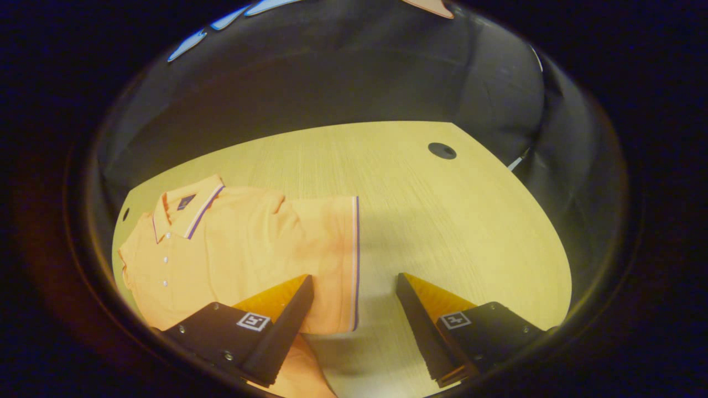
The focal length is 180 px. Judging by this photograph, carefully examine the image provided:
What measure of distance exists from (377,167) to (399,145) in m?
0.083

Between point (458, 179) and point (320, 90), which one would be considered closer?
point (458, 179)

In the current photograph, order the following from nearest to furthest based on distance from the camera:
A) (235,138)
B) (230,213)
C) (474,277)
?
1. (474,277)
2. (230,213)
3. (235,138)

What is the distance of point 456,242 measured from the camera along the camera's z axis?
15.5 cm

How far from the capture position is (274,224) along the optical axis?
174 mm

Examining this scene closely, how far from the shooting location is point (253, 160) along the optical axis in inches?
10.46

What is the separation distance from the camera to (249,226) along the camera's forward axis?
17.1 cm

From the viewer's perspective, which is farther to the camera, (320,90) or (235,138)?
(235,138)

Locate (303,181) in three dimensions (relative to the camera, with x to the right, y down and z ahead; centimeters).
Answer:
(-6.7, -3.2, 22.2)

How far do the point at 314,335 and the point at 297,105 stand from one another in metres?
0.387

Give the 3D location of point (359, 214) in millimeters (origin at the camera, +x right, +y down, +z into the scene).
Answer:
(5, 13, 183)

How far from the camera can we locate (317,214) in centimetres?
18.5

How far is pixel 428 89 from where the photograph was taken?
0.285 m

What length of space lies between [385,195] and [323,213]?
7.3cm

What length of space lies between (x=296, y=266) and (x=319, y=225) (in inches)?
2.05

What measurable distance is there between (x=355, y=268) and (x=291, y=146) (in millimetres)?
259

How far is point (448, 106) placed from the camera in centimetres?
32.7

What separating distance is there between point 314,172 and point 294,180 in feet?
0.100

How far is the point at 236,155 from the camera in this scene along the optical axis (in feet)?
0.930

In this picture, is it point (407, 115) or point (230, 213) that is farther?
point (407, 115)

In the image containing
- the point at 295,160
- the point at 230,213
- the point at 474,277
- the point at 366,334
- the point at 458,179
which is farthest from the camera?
the point at 295,160

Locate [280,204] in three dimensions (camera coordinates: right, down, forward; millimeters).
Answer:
(-88, 2, 195)

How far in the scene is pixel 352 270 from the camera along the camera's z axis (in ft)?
0.467
